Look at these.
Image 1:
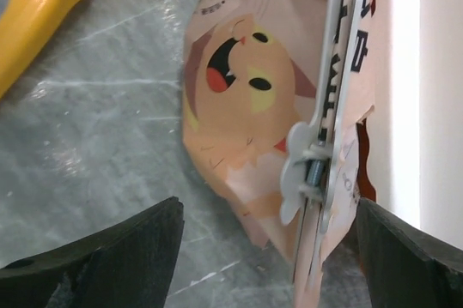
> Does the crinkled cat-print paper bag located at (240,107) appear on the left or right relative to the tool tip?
left
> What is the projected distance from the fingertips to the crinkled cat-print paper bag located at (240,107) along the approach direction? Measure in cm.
7.2 cm
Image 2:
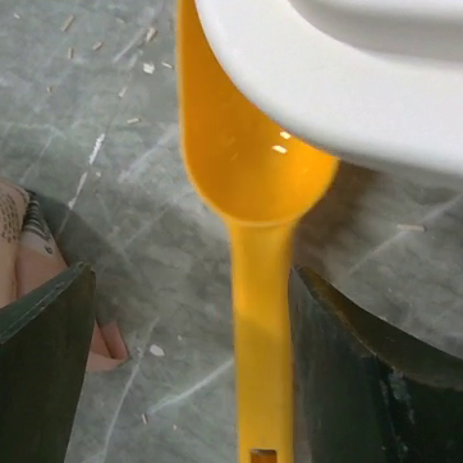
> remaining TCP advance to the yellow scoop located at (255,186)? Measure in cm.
4.0 cm
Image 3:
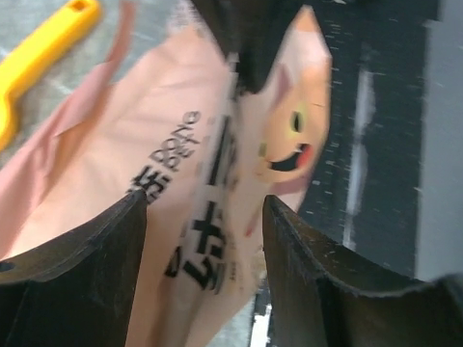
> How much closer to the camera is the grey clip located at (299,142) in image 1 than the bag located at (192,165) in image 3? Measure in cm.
2.4 cm
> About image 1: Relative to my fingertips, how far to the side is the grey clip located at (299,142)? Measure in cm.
right: 1.3 cm
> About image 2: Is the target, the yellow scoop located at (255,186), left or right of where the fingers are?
right
